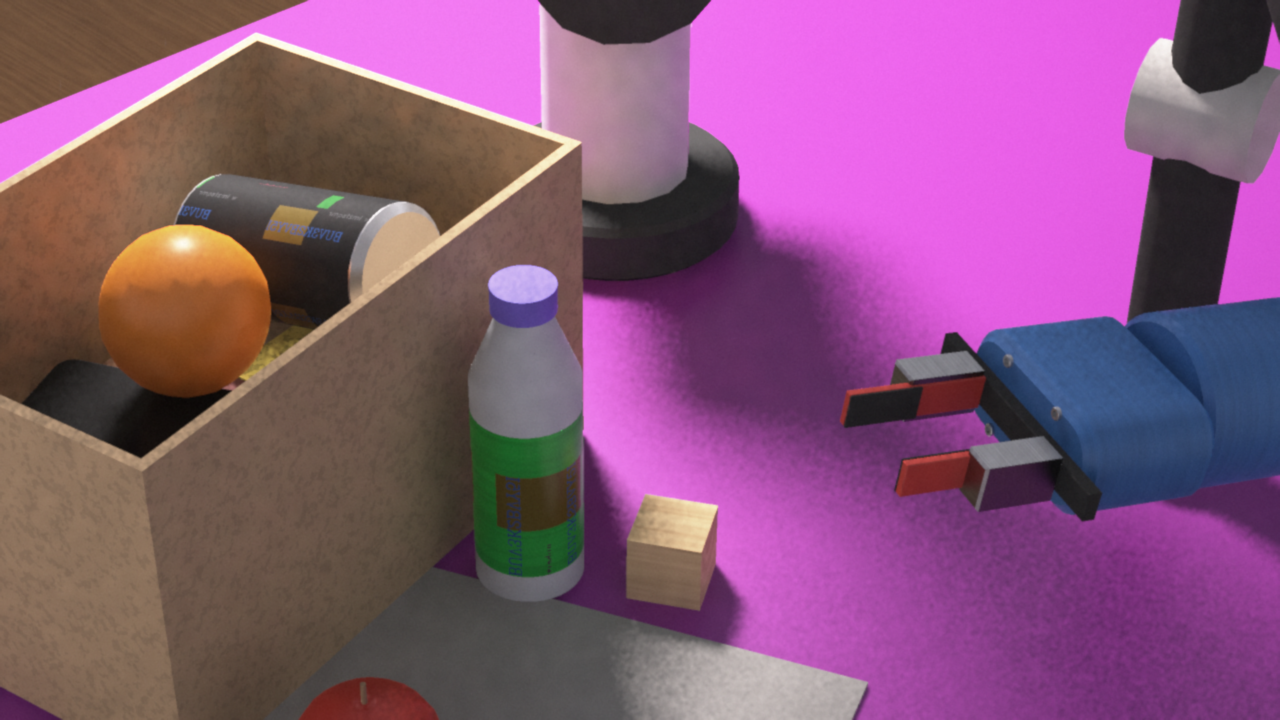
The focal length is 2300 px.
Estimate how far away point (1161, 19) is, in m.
1.570
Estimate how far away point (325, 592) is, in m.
1.021
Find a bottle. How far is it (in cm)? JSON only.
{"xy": [526, 443], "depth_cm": 102.2}
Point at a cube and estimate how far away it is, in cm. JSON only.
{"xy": [671, 551], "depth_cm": 105.9}
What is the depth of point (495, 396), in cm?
101.3
